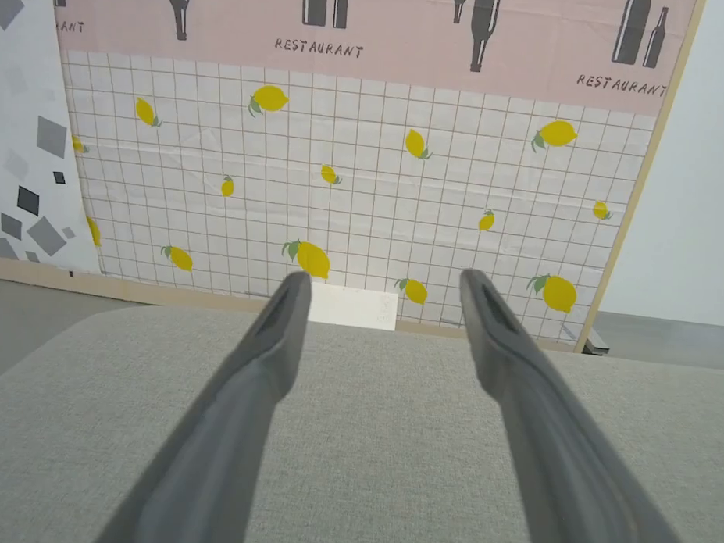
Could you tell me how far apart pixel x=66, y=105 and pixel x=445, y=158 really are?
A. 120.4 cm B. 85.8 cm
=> B
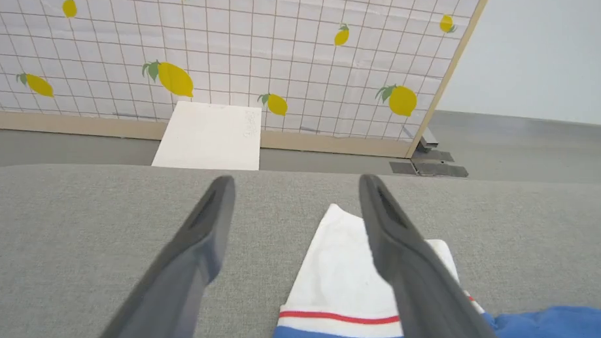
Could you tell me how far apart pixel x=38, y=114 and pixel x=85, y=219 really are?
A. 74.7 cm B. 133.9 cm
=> A
